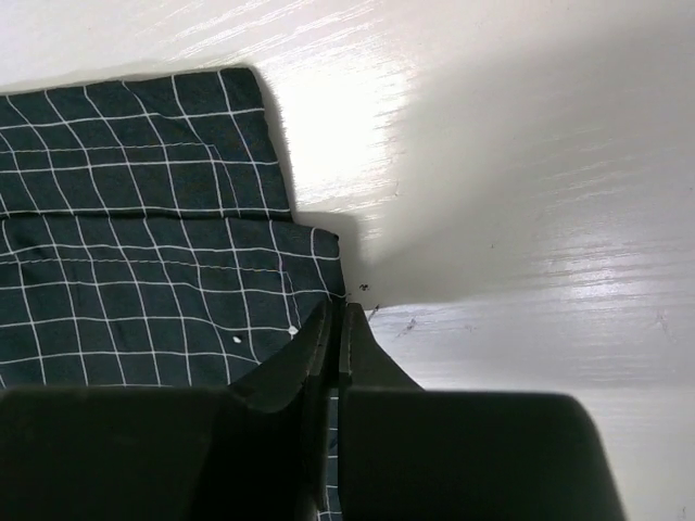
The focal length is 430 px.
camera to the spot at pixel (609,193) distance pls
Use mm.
~114 mm
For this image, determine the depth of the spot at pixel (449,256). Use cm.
~13.4 cm
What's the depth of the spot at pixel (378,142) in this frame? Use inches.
~4.9 in
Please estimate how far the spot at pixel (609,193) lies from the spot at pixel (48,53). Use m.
~0.175 m
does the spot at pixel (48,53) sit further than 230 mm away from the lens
no
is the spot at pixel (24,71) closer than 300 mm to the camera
yes
